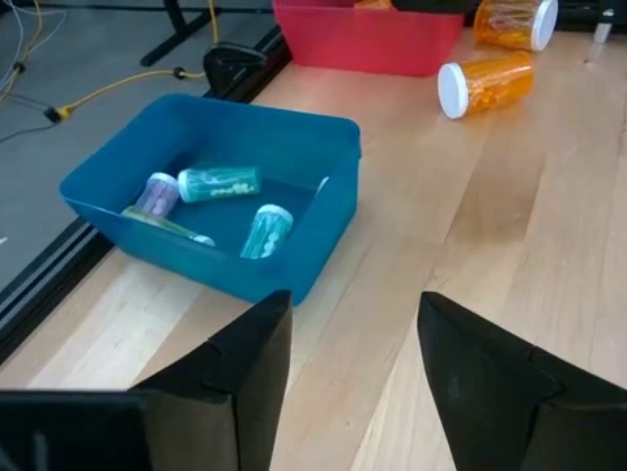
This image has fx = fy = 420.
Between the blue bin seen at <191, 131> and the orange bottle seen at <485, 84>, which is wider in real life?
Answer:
The blue bin
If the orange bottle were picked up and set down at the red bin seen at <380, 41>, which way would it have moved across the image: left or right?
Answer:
Left
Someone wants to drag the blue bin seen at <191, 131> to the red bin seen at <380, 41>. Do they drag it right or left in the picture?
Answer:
Right
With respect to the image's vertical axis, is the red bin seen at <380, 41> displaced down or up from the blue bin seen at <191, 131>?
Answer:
Up
